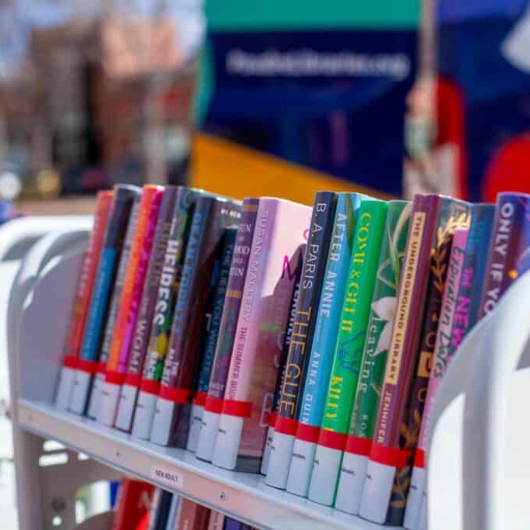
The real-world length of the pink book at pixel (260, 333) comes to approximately 23 cm.
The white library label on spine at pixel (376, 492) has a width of 2 cm.
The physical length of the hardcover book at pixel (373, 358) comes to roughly 24 cm.
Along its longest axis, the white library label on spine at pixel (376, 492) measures 4 cm.
